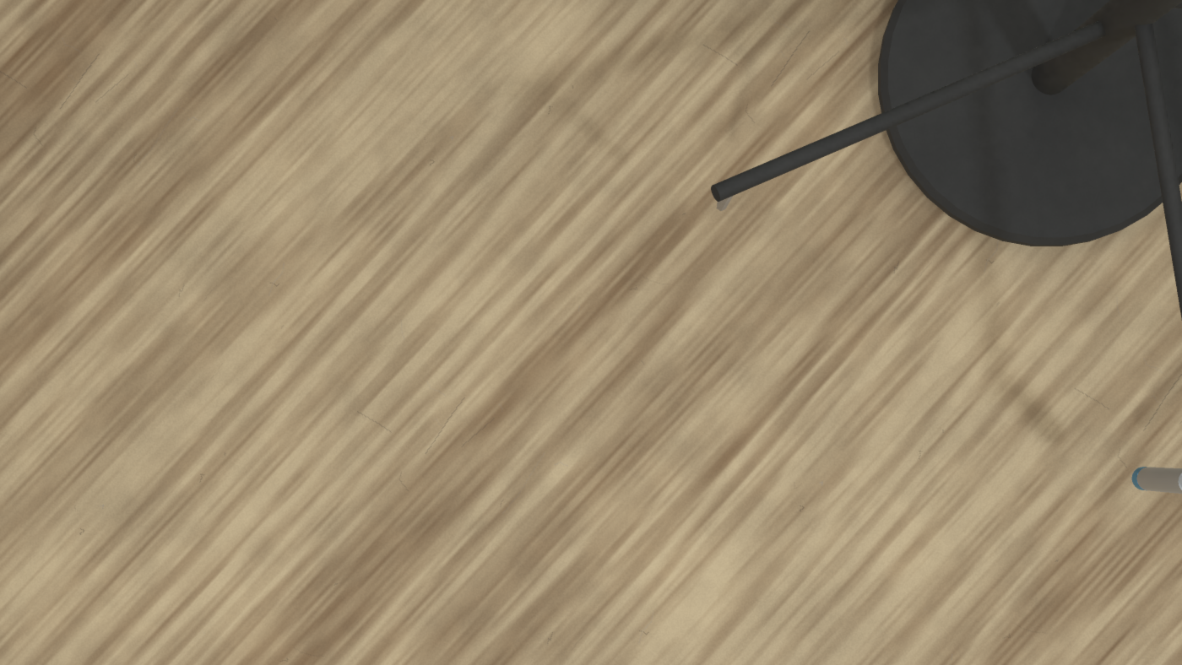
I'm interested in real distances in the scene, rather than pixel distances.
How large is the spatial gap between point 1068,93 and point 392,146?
1.003 feet

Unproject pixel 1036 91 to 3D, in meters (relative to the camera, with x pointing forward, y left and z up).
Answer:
(0.883, -0.200, 0.108)

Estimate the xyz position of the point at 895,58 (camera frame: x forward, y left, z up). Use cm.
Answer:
(88.4, -13.7, 12.3)

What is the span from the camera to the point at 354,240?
89.4cm

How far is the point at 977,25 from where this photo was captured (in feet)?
2.902

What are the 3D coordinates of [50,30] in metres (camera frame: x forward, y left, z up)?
(0.899, 0.247, 0.138)

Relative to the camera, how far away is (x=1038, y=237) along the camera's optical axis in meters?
0.879

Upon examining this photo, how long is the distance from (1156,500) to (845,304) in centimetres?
16.5

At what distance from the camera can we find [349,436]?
2.915 feet

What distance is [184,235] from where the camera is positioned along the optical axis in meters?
0.894

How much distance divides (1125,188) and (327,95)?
0.362 m

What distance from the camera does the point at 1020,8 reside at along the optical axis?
885 millimetres

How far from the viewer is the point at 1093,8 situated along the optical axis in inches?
34.84

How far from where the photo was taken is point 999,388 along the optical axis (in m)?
0.890

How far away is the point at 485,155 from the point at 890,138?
18.4cm

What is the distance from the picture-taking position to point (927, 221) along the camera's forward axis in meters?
0.894

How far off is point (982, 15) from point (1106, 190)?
0.096 meters

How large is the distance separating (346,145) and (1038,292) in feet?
1.052
